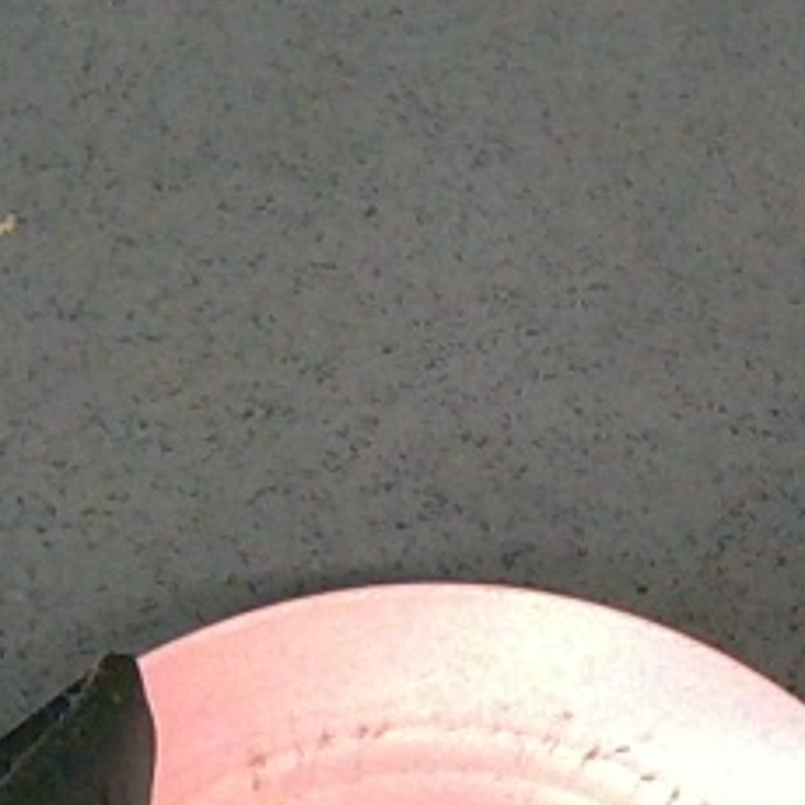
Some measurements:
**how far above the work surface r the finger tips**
18.5 centimeters.

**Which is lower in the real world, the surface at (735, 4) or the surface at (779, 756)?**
The surface at (735, 4).

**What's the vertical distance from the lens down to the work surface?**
27.5 centimeters.

